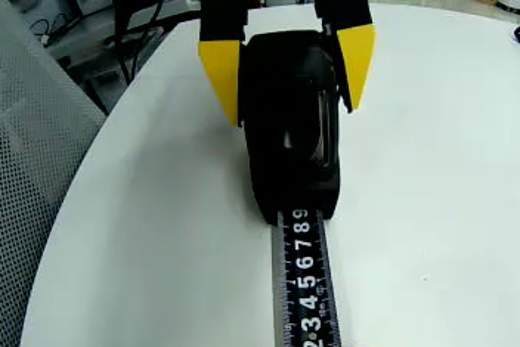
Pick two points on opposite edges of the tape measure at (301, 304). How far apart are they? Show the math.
Physical size ≈ 2.2 cm
Edge pixels: (282, 307), (333, 301)
Size in pixels = √((333 − 282)² + (307 − 301)²) = 51 px
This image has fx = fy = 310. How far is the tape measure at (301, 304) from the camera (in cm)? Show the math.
Depth = focal length × physical size ÷ size in pixels = 310 × 2.2 ÷ 51 = 13.4 cm
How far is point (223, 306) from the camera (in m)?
0.142
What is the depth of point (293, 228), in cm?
15.6
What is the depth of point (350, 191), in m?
0.185
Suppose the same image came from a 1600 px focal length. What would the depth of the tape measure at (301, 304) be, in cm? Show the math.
Depth = focal length × physical size ÷ size in pixels = 1600 × 2.2 ÷ 51 = 69.0 cm
